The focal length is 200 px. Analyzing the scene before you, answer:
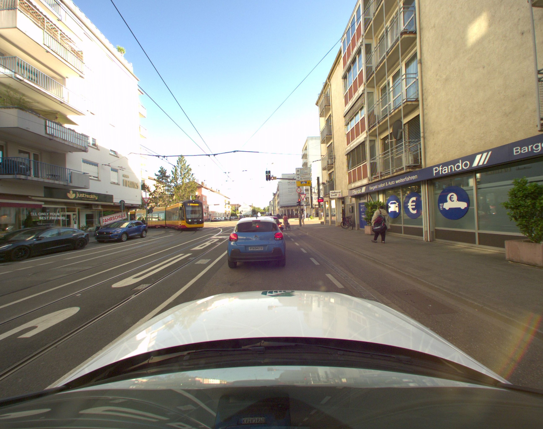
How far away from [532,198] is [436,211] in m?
3.71

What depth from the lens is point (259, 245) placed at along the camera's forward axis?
567 centimetres

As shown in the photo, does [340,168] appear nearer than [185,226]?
Yes

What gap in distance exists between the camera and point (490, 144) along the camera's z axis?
588cm

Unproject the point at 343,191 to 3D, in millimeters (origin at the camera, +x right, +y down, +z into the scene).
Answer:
(5742, -1777, 17053)

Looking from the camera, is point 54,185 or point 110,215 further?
point 110,215

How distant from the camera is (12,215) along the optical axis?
12553mm

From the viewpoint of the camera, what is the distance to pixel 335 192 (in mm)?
17688

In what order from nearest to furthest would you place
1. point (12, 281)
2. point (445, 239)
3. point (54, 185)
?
point (12, 281) < point (445, 239) < point (54, 185)

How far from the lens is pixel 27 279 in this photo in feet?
17.7

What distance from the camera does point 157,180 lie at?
56.9 meters

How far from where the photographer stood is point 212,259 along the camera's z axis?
7249 mm

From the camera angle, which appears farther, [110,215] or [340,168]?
[110,215]

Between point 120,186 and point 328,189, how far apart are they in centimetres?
2096

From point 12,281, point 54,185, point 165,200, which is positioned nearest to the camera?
point 12,281

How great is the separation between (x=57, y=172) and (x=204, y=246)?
14.3 metres

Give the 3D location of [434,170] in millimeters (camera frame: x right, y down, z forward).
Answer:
(5704, -1531, 7298)

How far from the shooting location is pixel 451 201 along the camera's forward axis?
730 cm

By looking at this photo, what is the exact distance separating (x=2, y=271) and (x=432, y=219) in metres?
15.7

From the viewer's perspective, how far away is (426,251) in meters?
6.42

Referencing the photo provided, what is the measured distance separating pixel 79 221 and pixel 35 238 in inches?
338

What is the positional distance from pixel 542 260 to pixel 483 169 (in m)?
3.55

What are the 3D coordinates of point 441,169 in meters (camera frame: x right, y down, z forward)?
(5.73, -1.48, 7.00)
